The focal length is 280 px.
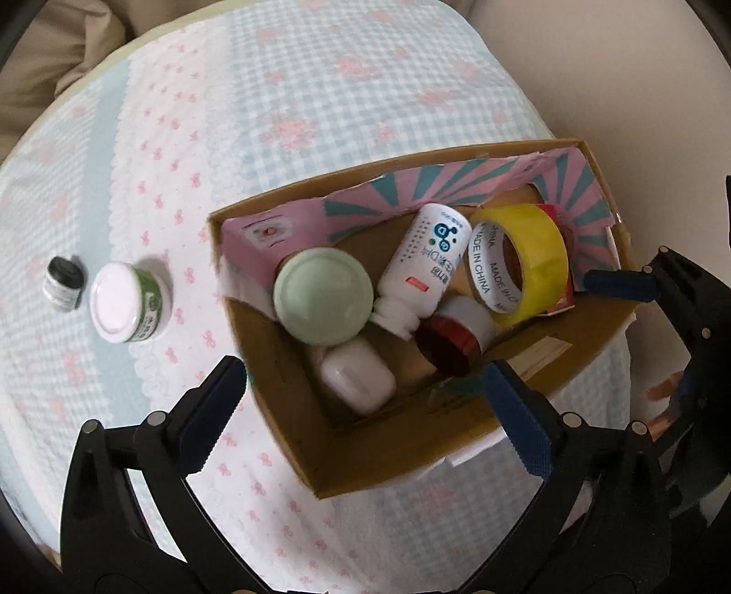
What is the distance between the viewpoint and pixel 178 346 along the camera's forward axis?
20.7 cm

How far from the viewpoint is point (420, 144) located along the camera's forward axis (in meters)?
0.255

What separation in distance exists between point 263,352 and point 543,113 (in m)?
0.657

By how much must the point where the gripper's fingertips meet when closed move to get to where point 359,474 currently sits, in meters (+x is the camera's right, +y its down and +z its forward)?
(-0.003, 0.074, 0.001)

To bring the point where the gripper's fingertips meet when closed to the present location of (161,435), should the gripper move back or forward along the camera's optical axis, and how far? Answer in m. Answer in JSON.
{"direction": "back", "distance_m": 0.076}

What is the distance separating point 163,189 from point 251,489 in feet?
0.999

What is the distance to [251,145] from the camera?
0.771 ft

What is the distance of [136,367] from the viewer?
0.645ft

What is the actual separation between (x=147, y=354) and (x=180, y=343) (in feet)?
0.143

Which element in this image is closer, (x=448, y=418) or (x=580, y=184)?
(x=448, y=418)

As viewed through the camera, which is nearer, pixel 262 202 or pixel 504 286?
pixel 262 202

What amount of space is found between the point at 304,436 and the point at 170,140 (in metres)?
0.315

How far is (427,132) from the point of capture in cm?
25.8

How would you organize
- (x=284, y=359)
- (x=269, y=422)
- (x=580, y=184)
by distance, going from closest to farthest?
1. (x=269, y=422)
2. (x=284, y=359)
3. (x=580, y=184)

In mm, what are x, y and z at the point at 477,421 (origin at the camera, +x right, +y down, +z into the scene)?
(67, 84, 145)

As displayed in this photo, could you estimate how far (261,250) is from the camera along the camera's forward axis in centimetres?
18.4

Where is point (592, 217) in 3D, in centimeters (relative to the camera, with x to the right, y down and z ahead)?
(21.5, -6.2, 19.8)

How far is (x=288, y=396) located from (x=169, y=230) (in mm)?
193

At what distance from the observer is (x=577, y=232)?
0.224 meters

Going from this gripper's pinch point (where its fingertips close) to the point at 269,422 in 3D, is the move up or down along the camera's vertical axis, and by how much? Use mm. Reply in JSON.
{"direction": "down", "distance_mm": 36}

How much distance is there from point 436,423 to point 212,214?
0.181 metres

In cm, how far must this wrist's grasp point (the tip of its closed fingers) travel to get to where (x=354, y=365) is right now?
7.6

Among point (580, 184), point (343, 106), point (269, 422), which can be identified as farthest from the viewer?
point (343, 106)

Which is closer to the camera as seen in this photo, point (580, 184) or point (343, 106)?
point (580, 184)

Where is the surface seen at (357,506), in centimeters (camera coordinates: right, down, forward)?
(-0.8, 21.2, 20.4)

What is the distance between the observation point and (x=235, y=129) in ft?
0.771

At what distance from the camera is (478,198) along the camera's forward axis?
0.754 ft
